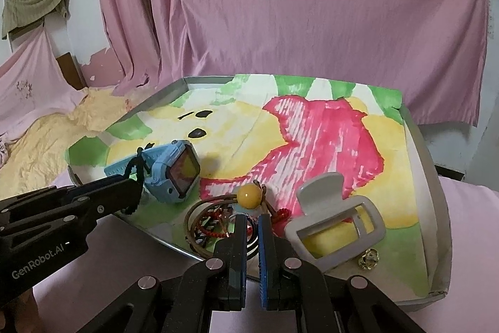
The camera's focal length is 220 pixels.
After turning this image 90 degrees to the right, is the pink cloth at [386, 7] in the top or bottom half?

bottom

Which side of the pink cloth at [386, 7] would you tap to send it toward the middle of the picture, left or right?

right

